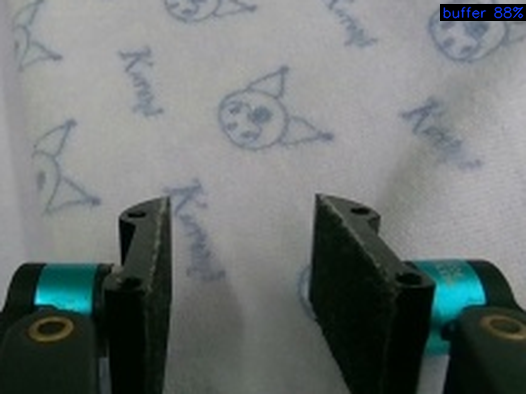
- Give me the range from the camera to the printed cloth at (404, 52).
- approximately 167 mm
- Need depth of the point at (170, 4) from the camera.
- approximately 181 mm
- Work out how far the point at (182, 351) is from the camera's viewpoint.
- approximately 102 mm
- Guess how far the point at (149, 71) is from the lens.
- approximately 167 mm
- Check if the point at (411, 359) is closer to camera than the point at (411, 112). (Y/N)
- Y
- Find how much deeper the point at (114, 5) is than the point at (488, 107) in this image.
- approximately 32 mm
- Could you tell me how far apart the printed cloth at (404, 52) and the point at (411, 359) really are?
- approximately 115 mm
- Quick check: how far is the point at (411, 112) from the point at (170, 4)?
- approximately 88 mm
